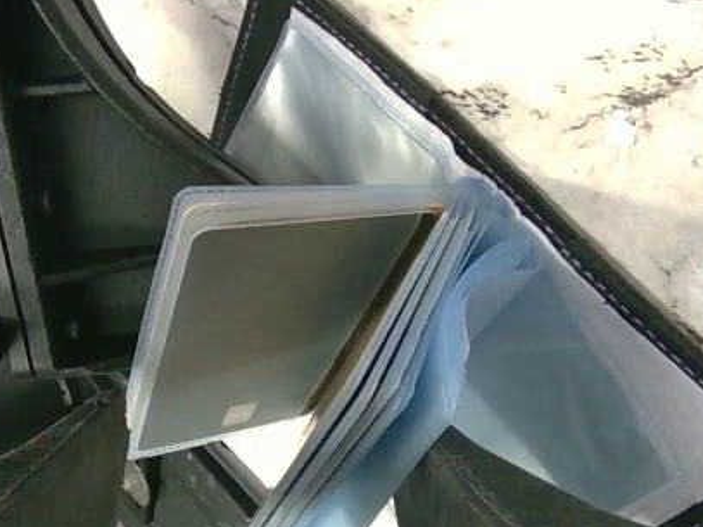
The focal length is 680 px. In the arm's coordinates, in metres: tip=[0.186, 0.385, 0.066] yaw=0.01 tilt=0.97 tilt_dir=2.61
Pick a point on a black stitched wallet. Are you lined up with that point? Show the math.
Black stitched wallet: pixel (577, 361)
Where the gripper would land, going straight down: (412, 340)
Error right in the picture ≈ 0.044 m
Error up in the picture ≈ 0.012 m, after correcting for the viewing angle (in raw pixels, the point is below the landing spot)
Picture right, in the arm's axes = (cos(yaw), sin(yaw)) = (cos(0.01), sin(0.01)) = (1.000, 0.010)
Picture up, in the arm's axes = (-sin(yaw), cos(yaw)) = (-0.010, 1.000)
Move = error right × picture right + error up × picture up = 0.044 × (1.000, 0.010) + 0.012 × (-0.010, 1.000) = (0.044, 0.012) m
New position = tip + move = (0.186, 0.385) + (0.044, 0.012) = (0.230, 0.397) m
Distance to move = √(0.044² + 0.012²) = 0.046 m
Lined up (within 0.02 m)? 0.046 ≥ 0.02, so no
